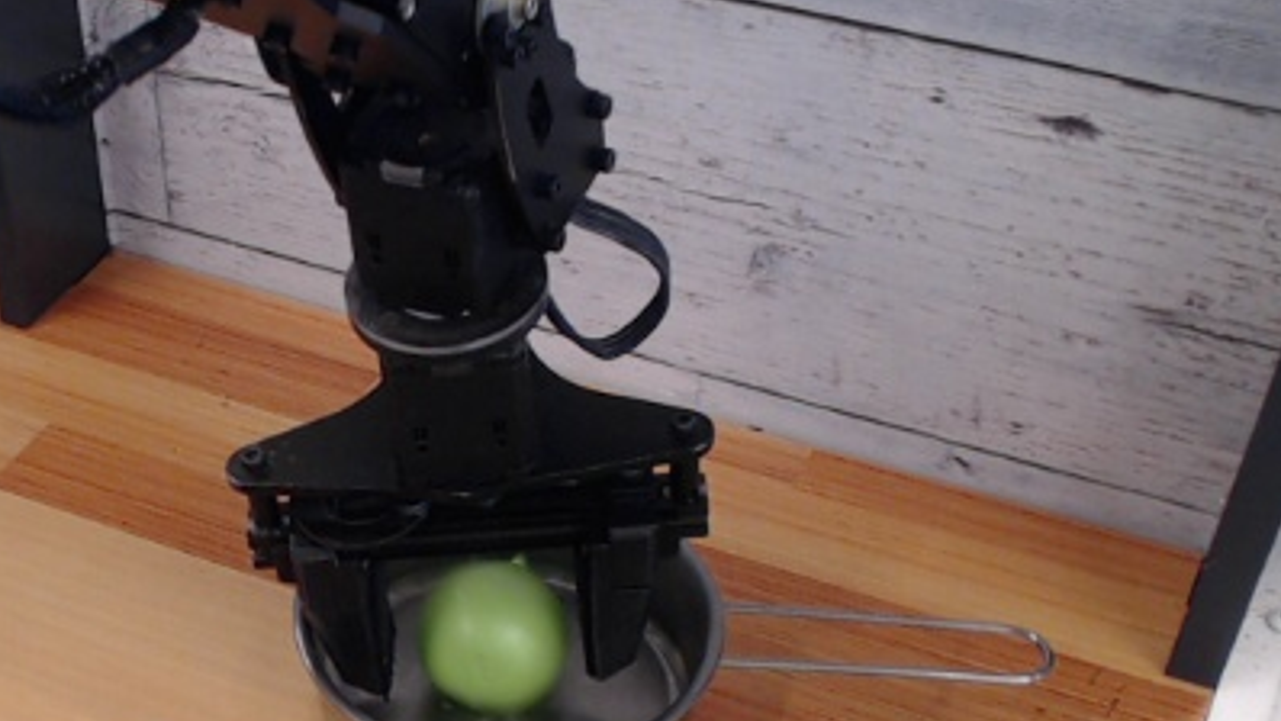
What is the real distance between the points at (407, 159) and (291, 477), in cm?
8.6
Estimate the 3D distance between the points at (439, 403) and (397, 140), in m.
0.056
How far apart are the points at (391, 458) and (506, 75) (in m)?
0.108
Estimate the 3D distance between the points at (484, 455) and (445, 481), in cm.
1.1
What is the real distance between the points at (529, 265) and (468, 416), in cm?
3.3
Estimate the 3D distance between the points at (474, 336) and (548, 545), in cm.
7.4
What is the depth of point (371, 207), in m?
0.359
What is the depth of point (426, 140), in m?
0.354
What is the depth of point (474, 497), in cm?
40.6
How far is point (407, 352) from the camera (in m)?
0.370
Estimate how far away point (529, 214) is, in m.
0.351
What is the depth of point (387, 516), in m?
0.430
